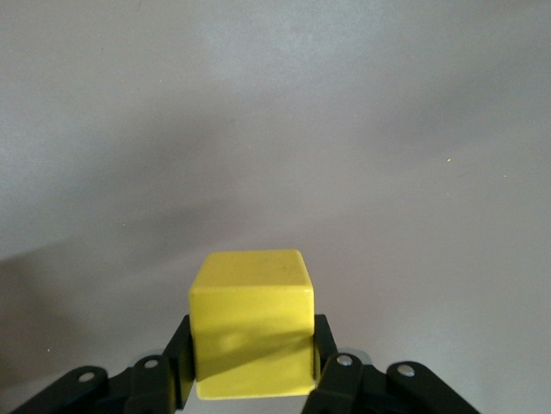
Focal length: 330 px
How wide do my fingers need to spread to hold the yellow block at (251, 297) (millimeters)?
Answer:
49 millimeters
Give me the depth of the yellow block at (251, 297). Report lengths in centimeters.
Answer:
13.2 centimeters
